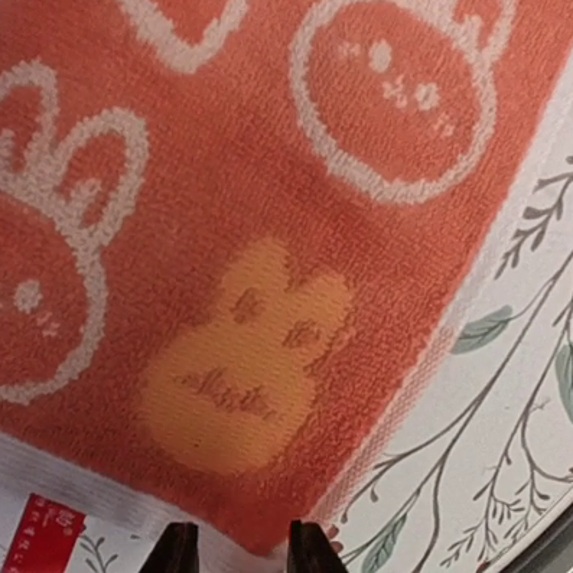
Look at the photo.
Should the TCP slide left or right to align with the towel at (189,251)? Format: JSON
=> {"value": "left"}
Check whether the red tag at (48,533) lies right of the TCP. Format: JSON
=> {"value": false}
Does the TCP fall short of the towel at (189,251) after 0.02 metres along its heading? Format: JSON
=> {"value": true}
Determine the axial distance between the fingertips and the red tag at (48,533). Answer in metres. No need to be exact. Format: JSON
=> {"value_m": 0.02}
